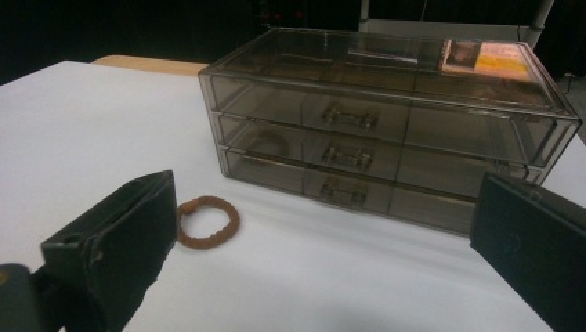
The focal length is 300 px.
How long is it, the box at (366,121)?
Answer: ~9.2 inches
What's the depth of the box at (366,121) in this frame?
Answer: ~7.4 inches
